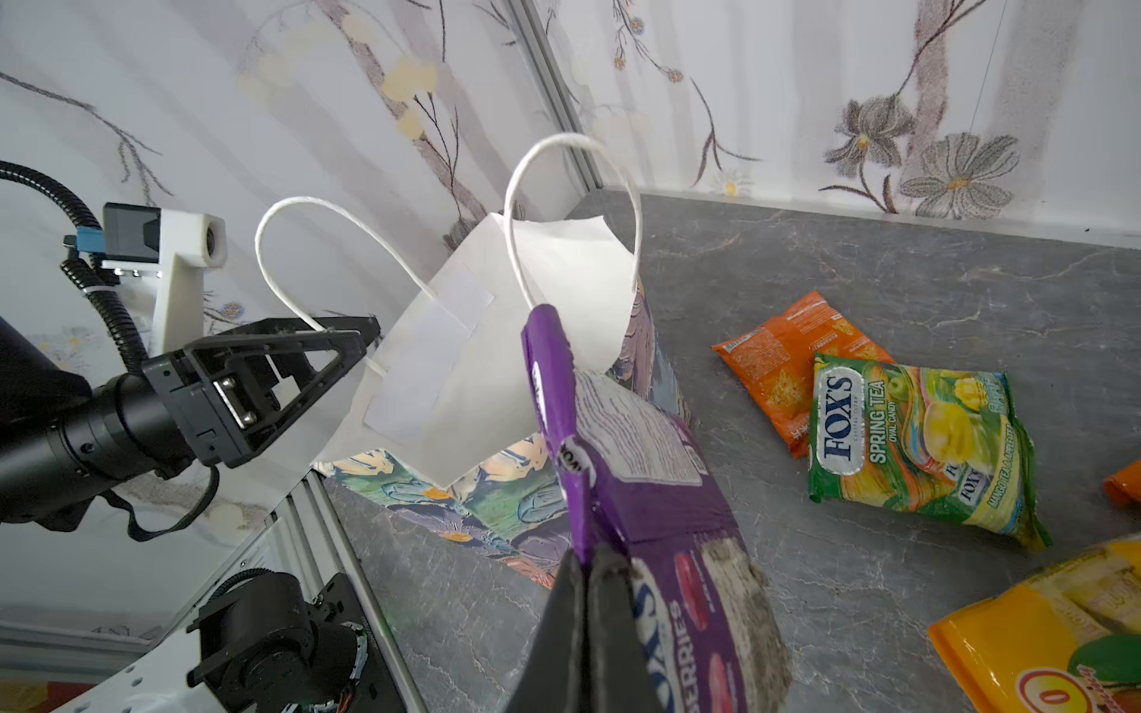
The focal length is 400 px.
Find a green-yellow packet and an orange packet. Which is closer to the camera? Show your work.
Green-yellow packet: at (920, 444), depth ≈ 31.9 cm
Orange packet: at (781, 364), depth ≈ 41.7 cm
Comparison: 31.9 < 41.7
Answer: green-yellow packet
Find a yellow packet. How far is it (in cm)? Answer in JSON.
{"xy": [1050, 642], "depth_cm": 22.0}
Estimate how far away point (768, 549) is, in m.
0.349
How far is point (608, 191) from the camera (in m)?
0.818
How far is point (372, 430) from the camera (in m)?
0.264
